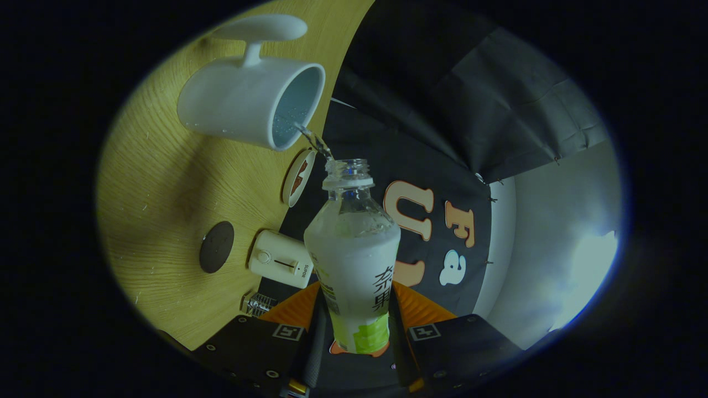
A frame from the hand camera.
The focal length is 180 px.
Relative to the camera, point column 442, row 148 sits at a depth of 105 cm.
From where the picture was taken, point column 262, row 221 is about 36 cm away.
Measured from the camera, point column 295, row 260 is 35 cm away.
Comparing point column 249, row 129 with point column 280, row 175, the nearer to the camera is point column 249, row 129.
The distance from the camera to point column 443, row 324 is 6 cm.
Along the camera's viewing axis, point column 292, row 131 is 12 cm out.
